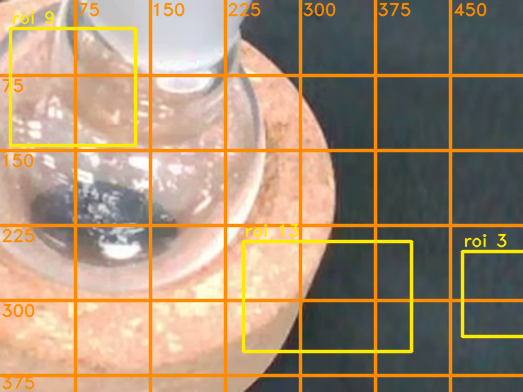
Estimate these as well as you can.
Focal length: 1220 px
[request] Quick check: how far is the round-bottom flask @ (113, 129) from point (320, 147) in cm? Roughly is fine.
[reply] Around 5 centimetres.
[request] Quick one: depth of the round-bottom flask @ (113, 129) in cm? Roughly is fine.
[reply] Around 19 centimetres.
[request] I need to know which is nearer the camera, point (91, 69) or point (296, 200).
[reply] Point (91, 69).
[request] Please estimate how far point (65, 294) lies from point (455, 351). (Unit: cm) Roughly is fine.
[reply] Around 8 centimetres.
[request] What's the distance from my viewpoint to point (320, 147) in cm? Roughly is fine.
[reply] Around 22 centimetres.
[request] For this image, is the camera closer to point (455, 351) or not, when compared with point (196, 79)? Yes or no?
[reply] No.
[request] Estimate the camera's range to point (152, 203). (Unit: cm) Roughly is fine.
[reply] Around 19 centimetres.
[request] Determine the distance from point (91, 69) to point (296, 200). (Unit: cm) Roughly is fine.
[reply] Around 5 centimetres.
